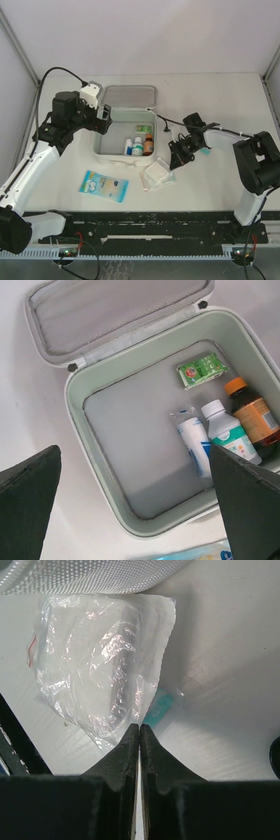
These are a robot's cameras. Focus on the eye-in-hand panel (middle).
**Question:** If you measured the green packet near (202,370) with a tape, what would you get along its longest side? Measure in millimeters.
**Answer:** It comes to about 63 millimeters.

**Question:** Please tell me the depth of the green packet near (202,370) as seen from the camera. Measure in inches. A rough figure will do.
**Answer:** Maybe 14 inches.

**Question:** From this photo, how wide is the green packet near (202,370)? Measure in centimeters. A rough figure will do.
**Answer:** I'd put it at 4 centimeters.

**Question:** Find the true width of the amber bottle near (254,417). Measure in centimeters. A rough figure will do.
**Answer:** I'd estimate 4 centimeters.

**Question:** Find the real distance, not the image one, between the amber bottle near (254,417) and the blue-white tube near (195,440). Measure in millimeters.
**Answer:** It's about 81 millimeters.

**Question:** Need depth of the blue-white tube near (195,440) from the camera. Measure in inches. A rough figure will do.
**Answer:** Somewhere near 13 inches.

